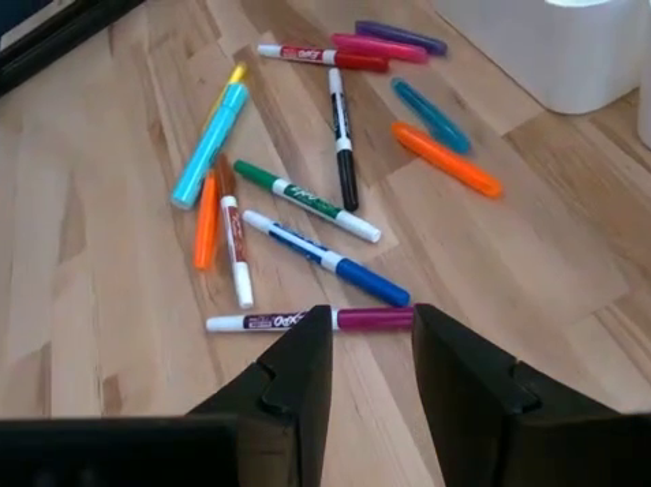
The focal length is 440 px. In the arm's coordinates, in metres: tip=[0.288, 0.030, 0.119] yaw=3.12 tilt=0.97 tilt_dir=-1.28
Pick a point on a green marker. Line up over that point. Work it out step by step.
Green marker: at (300, 197)
Going straight down, the gripper lands at: (467, 413)
Gap right in the image: about -0.086 m
Gap up in the image: about 0.142 m
Image right, in the arm's axes = (cos(yaw), sin(yaw)) = (cos(3.12), sin(3.12)) = (-1.000, 0.022)
Image up, in the arm's axes = (-sin(yaw), cos(yaw)) = (-0.022, -1.000)
Move = gap right * image right + gap up * image up = -0.086 * (-1.000, 0.022) + 0.142 * (-0.022, -1.000) = (0.083, -0.144) m
Target = tip + move = (0.288, 0.030) + (0.083, -0.144) = (0.371, -0.114) m
Distance to move = sqrt(0.083^2 + (-0.144)^2) = 0.166 m
Lined up before the move (within 0.02 m)? 0.166 >= 0.02, so no
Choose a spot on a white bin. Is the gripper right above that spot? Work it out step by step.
White bin: at (564, 42)
Going straight down, the gripper lands at: (467, 413)
Gap right in the image: about 0.082 m
Gap up in the image: about 0.158 m
Image right, in the arm's axes = (cos(yaw), sin(yaw)) = (cos(3.12), sin(3.12)) = (-1.000, 0.022)
Image up, in the arm's axes = (-sin(yaw), cos(yaw)) = (-0.022, -1.000)
Move = gap right * image right + gap up * image up = 0.082 * (-1.000, 0.022) + 0.158 * (-0.022, -1.000) = (-0.085, -0.156) m
Target = tip + move = (0.288, 0.030) + (-0.085, -0.156) = (0.203, -0.126) m
Distance to move = sqrt((-0.085)^2 + (-0.156)^2) = 0.178 m
Lined up (within 0.02 m)? 0.178 >= 0.02, so no
